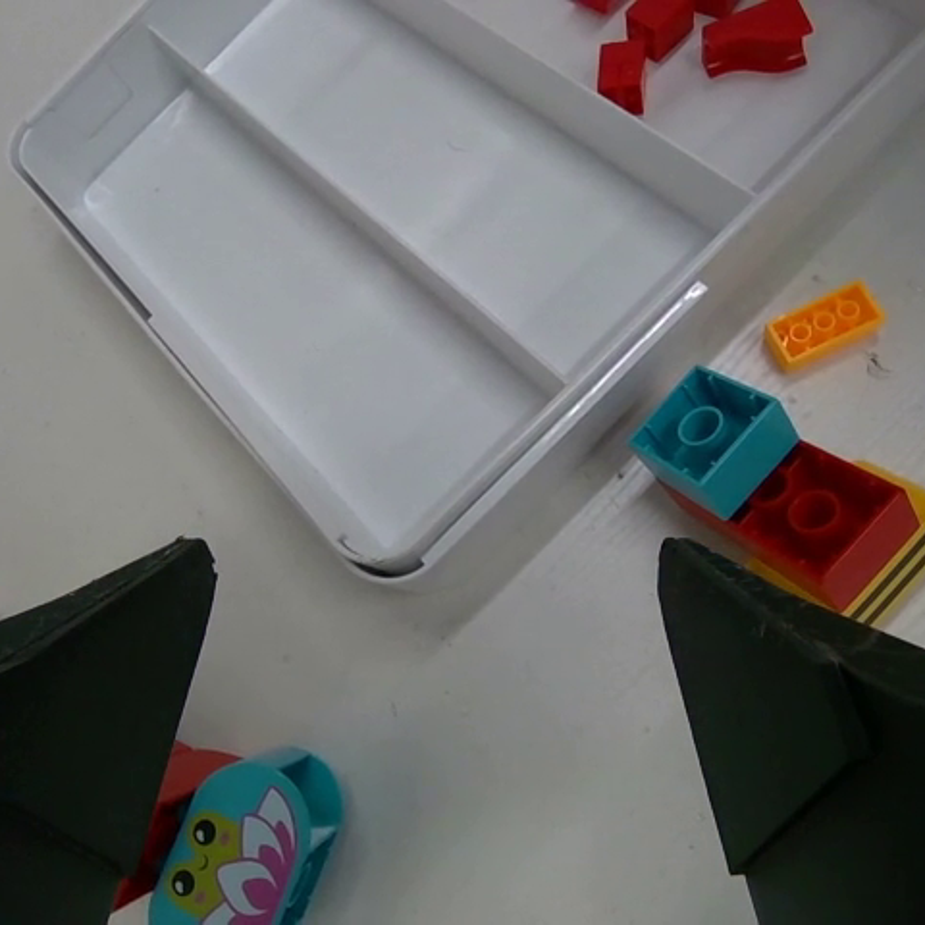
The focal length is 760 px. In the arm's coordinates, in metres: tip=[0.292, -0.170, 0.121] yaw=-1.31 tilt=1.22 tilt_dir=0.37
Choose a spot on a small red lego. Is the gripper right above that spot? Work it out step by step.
Small red lego: pixel (660, 33)
Where the gripper would land: (538, 618)
Gap right in the picture ≈ 0.059 m
Gap up in the picture ≈ 0.203 m
Picture right, in the arm's axes = (cos(yaw), sin(yaw)) = (cos(-1.31), sin(-1.31)) = (0.258, -0.966)
Picture up, in the arm's axes = (-sin(yaw), cos(yaw)) = (0.966, 0.258)
Move = gap right · picture right + gap up · picture up = 0.059 · (0.258, -0.966) + 0.203 · (0.966, 0.258) = (0.211, -0.005) m
Target = tip + move = (0.292, -0.170) + (0.211, -0.005) = (0.503, -0.175) m
Length of the move = √(0.211² + (-0.005)²) = 0.211 m
Lined up (within 0.02 m)? 0.211 ≥ 0.02, so no
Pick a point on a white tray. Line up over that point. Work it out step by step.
White tray: pixel (421, 261)
Where the gripper would land: (538, 618)
Gap right in the picture ≈ -0.031 m
Gap up in the picture ≈ 0.124 m
Picture right, in the arm's axes = (cos(yaw), sin(yaw)) = (cos(-1.31), sin(-1.31)) = (0.258, -0.966)
Picture up, in the arm's axes = (-sin(yaw), cos(yaw)) = (0.966, 0.258)
Move = gap right · picture right + gap up · picture up = -0.031 · (0.258, -0.966) + 0.124 · (0.966, 0.258) = (0.112, 0.062) m
Target = tip + move = (0.292, -0.170) + (0.112, 0.062) = (0.404, -0.108) m
Length of the move = √(0.112² + 0.062²) = 0.128 m
Lined up to begin with (within 0.02 m)? 0.128 ≥ 0.02, so no
